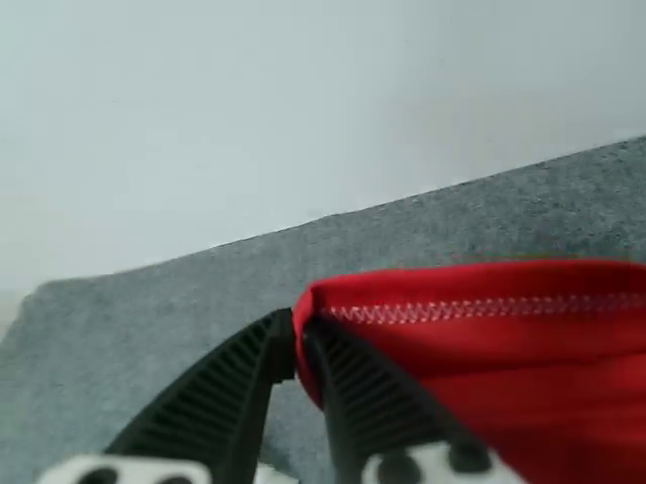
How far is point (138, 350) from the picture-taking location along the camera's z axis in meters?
0.443

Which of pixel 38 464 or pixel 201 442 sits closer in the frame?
pixel 201 442

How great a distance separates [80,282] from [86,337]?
80mm

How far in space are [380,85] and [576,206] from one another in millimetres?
194

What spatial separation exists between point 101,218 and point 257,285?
0.591ft

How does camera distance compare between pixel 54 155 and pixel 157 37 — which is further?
pixel 54 155

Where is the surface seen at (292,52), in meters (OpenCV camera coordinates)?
(-0.022, -0.142, 0.340)

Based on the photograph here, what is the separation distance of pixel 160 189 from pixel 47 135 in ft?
0.333

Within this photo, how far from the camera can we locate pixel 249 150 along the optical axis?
0.412 meters

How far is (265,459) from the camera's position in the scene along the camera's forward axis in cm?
34.6

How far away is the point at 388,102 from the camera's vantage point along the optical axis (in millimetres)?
380

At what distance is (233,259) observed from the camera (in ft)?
1.546

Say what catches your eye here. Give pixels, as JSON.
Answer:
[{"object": "red shirt", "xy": [486, 333]}]

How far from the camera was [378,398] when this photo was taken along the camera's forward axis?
93mm

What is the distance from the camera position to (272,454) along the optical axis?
0.347m

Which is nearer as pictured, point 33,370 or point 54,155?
point 54,155

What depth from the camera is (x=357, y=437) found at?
8.4 centimetres

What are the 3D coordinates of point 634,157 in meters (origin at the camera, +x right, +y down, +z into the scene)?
(0.270, -0.074, 0.394)
